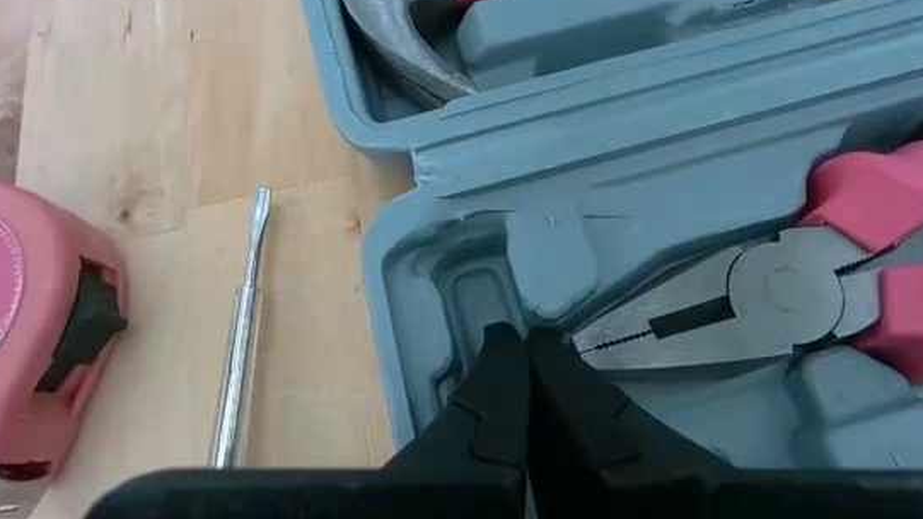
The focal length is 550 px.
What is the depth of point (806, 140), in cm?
11.0
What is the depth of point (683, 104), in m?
0.11
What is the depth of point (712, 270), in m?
0.10
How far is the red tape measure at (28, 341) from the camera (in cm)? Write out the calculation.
Physical size ≈ 6.5 cm
Endpoints: (28, 192), (28, 514)
Apparent size = 514 − 192 = 322 px
Depth = focal length × physical size ÷ apparent size = 550 × 6.5 ÷ 322 = 11.1 cm
